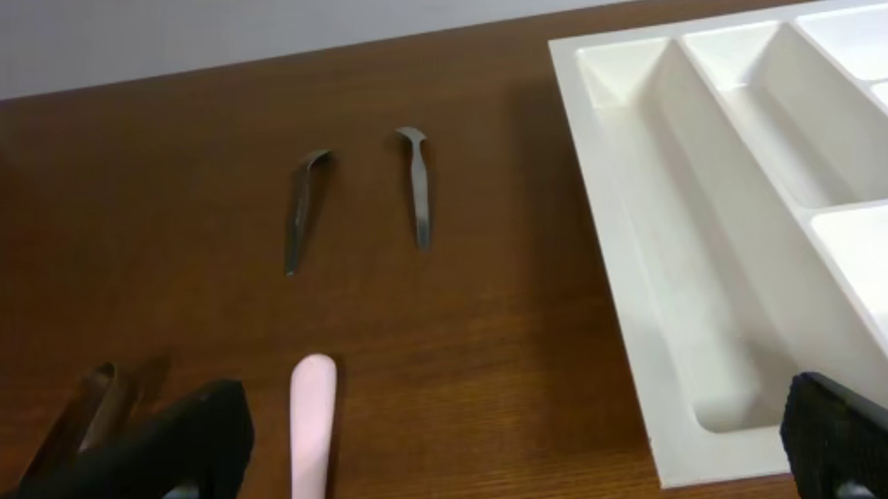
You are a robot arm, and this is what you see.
<question>As seen in the picture, which way should the gripper move horizontally to close the gap between itself and the tray near (x=826, y=143)?</question>
<answer>right</answer>
<question>Ignoring horizontal offset, is the tray near (x=826, y=143) down or up from the pink handle near (x=313, y=376) in the frame?</question>
<answer>up</answer>
<question>Should the gripper translate right or left in the image frame to increase separation from the pink handle near (x=313, y=376)?</question>
<answer>right</answer>
